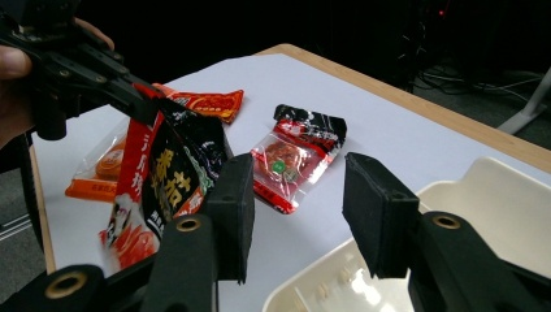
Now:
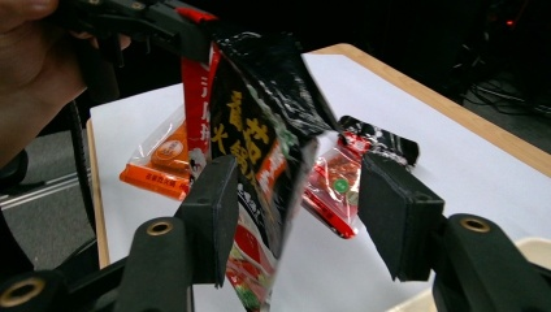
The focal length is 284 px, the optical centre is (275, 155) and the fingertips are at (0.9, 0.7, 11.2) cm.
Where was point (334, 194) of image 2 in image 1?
[273, 175]
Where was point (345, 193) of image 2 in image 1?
[282, 172]
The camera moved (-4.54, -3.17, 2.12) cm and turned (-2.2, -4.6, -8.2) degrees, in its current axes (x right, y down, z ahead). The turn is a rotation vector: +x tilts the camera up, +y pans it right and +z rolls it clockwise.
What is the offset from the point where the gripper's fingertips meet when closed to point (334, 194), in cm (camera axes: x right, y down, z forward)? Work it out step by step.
Match in image 1: (273, 175)
Lens distortion: small
Corrected for the turn = (273, 175) rotated by (2.2, 4.6, 8.2) degrees = (294, 165)
Shift in x = 294 - 334 = -40 px
Pixels from centre = 294 - 275 = 19 px
Depth = (focal length * move right - pixels from centre * move ahead) / shift = (284 * (-4.54) - 19 * 2.12) / (-40) = (-1289.36 - 40.28) / (-40) = -1329.64 / (-40) = 33.2 cm
Right of the camera = (x - centre x) * depth / focal length = (334 - 275) * 33.2 / 284 = 6.9 cm
Down from the camera = (y - centre y) * depth / focal length = (194 - 155) * 33.2 / 284 = 4.6 cm
From the fingertips = (right, down, depth) - fingertips = (6.9, 4.6, 33.2) - (0.9, 0.7, 11.2) = (6.0, 3.9, 22.0) cm
If I closed now, would that point be between the fingertips? no
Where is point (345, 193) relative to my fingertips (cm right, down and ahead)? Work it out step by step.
Match in image 1: (282, 172)
Lens distortion: small
Corrected for the turn = (282, 172) rotated by (2.2, 4.6, 8.2) degrees = (303, 164)
Shift in x = 303 - 345 = -42 px
Pixels from centre = 303 - 275 = 28 px
Depth = (focal length * move right - pixels from centre * move ahead) / shift = (284 * (-4.54) - 28 * 2.12) / (-42) = (-1289.36 - 59.36) / (-42) = -1348.72 / (-42) = 32.1 cm
Right of the camera = (x - centre x) * depth / focal length = (345 - 275) * 32.1 / 284 = 7.9 cm
Down from the camera = (y - centre y) * depth / focal length = (193 - 155) * 32.1 / 284 = 4.3 cm
From the fingertips = (right, down, depth) - fingertips = (7.9, 4.3, 32.1) - (0.9, 0.7, 11.2) = (7.0, 3.6, 20.9) cm
If I closed now, would that point be between the fingertips? no
